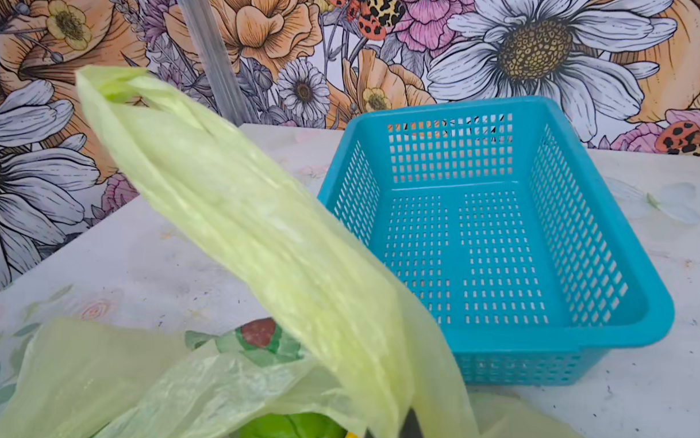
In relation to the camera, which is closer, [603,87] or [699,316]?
[699,316]

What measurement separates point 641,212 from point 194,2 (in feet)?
2.753

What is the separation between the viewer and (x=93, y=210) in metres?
0.715

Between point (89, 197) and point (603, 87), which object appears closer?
point (603, 87)

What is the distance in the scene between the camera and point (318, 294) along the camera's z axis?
0.088m

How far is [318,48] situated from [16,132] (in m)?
0.470

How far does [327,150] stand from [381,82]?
0.154m

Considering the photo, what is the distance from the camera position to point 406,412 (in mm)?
84

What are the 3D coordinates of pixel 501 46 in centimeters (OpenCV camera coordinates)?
(23.2, -24.4, 55.8)

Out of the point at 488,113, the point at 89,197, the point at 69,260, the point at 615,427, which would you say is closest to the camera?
the point at 615,427

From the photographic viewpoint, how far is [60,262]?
1.986 ft

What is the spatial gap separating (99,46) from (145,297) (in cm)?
42.8

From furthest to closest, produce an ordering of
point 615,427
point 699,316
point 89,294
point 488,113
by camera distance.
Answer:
point 89,294 > point 488,113 > point 699,316 > point 615,427

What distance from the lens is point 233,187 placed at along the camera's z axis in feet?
0.327

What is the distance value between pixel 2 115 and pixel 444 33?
645mm

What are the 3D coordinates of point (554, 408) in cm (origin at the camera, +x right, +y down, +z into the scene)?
(16.1, 13.7, 28.7)

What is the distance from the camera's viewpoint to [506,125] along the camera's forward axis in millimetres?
482

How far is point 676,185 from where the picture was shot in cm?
44.1

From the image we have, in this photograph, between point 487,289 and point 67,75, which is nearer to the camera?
point 487,289

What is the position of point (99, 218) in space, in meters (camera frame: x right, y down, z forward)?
(-0.427, -0.003, 0.724)

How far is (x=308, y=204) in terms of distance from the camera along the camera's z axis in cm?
9.8

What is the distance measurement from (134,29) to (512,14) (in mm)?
640

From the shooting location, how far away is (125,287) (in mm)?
526
